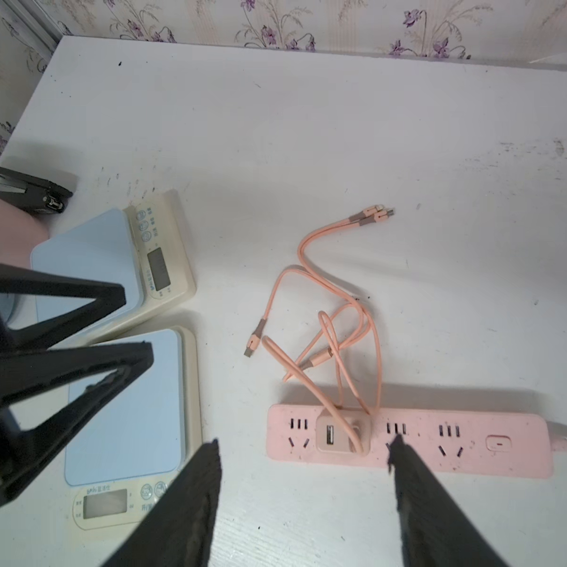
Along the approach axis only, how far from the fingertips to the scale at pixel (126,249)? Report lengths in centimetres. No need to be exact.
27
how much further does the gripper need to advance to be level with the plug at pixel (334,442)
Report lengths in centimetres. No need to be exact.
12
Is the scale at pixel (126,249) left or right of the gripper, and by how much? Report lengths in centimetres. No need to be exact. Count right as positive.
-20
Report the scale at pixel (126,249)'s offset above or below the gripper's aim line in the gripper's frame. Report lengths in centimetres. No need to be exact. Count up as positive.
-4
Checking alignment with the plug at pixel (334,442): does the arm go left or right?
right
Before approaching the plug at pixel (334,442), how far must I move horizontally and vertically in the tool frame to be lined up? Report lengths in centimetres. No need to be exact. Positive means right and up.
(3, -15)
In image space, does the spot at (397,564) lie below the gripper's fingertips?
yes
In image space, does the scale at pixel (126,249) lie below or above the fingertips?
above
